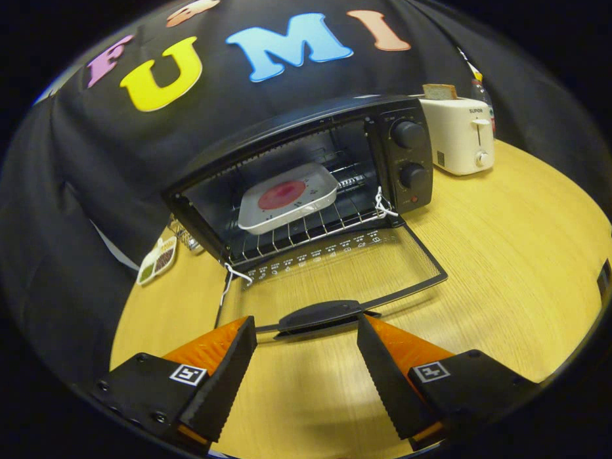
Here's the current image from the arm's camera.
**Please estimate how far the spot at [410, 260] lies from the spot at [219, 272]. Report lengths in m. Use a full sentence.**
Taking depth into account, the spot at [410, 260] and the spot at [219, 272] are 0.309 meters apart.

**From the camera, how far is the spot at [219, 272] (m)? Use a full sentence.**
In camera coordinates, the spot at [219, 272] has a depth of 0.352 meters.

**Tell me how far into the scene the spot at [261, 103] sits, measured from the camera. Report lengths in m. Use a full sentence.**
Along the camera's viewing axis, the spot at [261, 103] is 0.529 meters out.

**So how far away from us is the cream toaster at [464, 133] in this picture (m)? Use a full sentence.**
From the lens, the cream toaster at [464, 133] is about 0.227 meters away.

